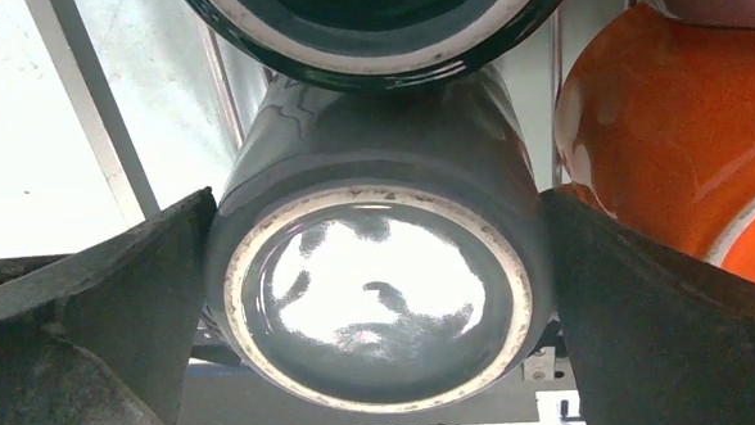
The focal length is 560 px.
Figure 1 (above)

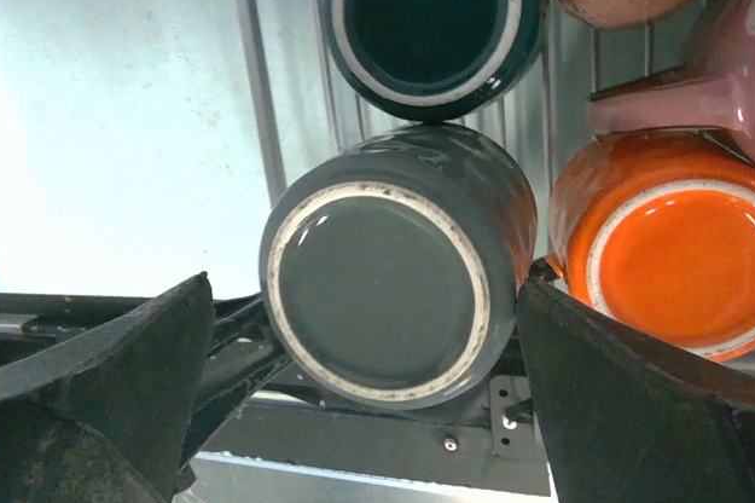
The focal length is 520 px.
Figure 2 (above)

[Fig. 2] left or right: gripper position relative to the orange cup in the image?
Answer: left
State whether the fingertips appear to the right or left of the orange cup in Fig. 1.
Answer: left
